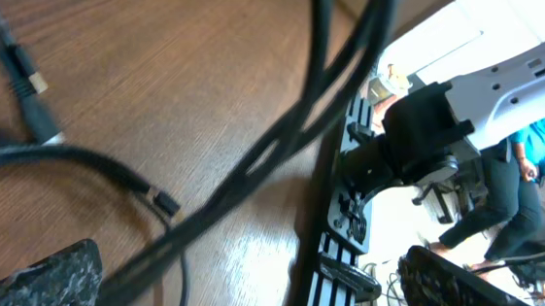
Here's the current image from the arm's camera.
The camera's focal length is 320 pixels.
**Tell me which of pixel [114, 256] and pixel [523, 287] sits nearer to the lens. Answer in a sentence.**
Pixel [114, 256] is closest.

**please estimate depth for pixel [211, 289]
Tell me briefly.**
Estimated at 26.2 centimetres.

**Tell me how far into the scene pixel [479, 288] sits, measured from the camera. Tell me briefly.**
Roughly 7.0 centimetres.

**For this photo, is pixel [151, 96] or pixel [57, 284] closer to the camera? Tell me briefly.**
Closer: pixel [57, 284]

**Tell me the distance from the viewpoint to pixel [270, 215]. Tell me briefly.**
Depth: 33.8 centimetres.

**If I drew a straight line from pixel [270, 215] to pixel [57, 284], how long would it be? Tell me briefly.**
Approximately 27.3 centimetres.

